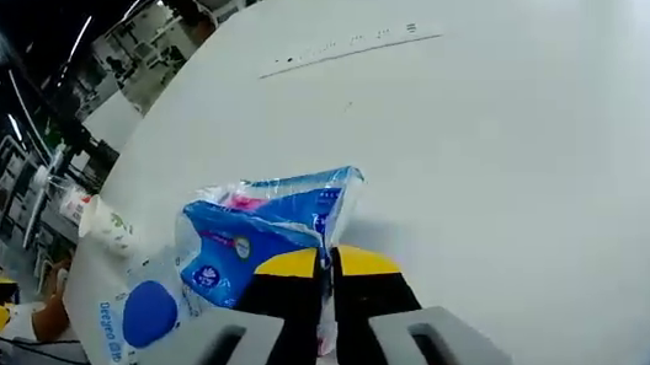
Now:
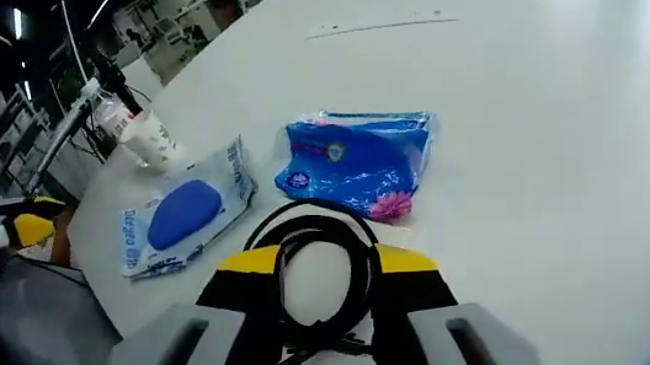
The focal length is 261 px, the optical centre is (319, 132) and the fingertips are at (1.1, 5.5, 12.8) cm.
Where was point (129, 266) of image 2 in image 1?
[115, 359]
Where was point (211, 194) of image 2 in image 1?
[166, 299]
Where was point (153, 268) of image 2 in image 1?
out of view
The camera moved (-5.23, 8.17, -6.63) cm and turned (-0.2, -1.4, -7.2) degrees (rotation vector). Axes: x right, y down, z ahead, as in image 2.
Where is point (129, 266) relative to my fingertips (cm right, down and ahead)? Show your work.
In image 1: (115, 359)
Lens distortion: too large to triangulate
Estimated depth ~ 20.9 cm
Right of the camera ~ -21.7 cm
Down from the camera ~ 15.4 cm
Offset = (right, down, depth) - fingertips = (-21.7, 15.4, 20.9) - (1.1, 5.5, 12.8) = (-22.8, 9.9, 8.1) cm
Between the fingers? no
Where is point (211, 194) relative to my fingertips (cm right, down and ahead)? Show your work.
In image 1: (166, 299)
Lens distortion: too large to triangulate
Estimated depth ~ 25.3 cm
Right of the camera ~ -11.5 cm
Down from the camera ~ 6.6 cm
Offset = (right, down, depth) - fingertips = (-11.5, 6.6, 25.3) - (1.1, 5.5, 12.8) = (-12.6, 1.1, 12.5) cm
Between the fingers? no
